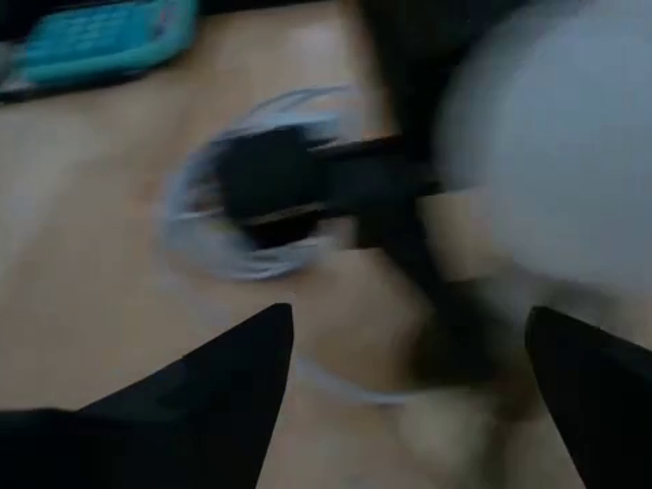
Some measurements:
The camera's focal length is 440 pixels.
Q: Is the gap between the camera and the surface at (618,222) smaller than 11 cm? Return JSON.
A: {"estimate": true}
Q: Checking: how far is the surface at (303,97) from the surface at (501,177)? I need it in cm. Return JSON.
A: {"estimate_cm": 28.8}
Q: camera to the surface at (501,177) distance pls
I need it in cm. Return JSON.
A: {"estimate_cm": 9.1}
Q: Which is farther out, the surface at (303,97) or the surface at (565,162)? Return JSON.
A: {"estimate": "surface at (303,97)"}
